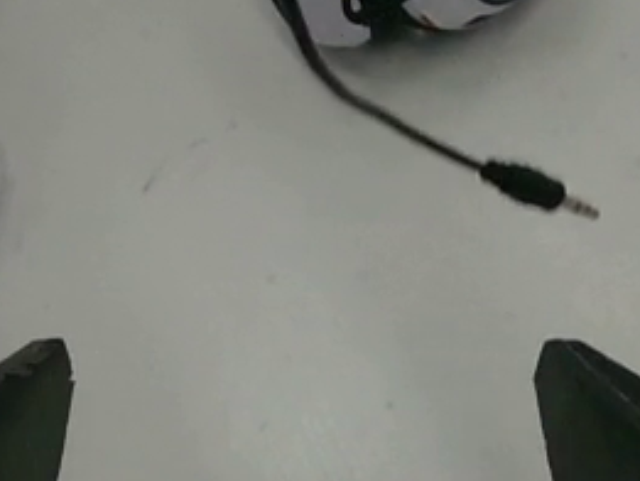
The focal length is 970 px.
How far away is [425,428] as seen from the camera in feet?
1.280

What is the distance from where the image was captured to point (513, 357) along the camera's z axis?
38.8 centimetres

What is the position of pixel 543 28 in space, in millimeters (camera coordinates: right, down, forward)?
(104, -99, 446)

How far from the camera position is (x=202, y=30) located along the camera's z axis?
531mm

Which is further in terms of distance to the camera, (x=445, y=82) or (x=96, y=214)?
(x=96, y=214)

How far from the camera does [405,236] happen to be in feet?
1.409

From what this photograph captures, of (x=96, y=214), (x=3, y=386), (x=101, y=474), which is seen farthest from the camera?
(x=96, y=214)

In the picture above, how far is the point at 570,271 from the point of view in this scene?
15.48 inches

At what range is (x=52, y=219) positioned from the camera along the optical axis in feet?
1.693

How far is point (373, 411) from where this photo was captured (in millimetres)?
402

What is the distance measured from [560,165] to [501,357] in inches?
3.47

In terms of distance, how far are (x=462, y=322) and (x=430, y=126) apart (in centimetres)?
9.8

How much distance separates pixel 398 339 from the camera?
16.15 inches

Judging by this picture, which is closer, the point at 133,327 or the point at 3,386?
the point at 3,386

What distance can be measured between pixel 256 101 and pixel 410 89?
8.3cm

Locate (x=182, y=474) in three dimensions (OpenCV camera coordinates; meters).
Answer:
(-0.060, 0.102, 0.424)

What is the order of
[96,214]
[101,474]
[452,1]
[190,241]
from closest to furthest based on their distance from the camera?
[452,1]
[101,474]
[190,241]
[96,214]

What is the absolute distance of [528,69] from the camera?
44.0cm

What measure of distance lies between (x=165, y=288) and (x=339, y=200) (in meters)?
0.095

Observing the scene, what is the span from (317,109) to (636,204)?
0.163 m

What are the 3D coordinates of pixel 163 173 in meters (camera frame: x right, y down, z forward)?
(-0.081, -0.035, 0.499)

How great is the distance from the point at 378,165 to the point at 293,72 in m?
0.079
